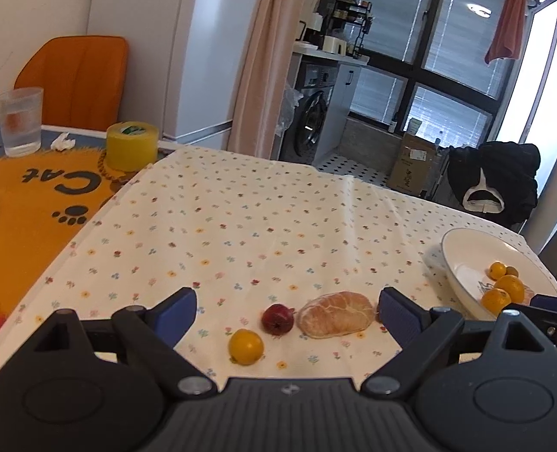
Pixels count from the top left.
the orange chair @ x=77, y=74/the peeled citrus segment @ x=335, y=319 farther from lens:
The orange chair
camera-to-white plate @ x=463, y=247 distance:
385 millimeters
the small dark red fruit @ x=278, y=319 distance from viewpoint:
241 millimeters
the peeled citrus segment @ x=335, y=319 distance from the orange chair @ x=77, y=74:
1056 millimeters
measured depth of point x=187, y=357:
208 millimeters
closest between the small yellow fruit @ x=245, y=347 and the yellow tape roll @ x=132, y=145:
The small yellow fruit
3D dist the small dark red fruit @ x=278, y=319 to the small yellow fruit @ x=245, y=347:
37 millimeters
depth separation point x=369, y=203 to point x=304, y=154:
1542 millimeters
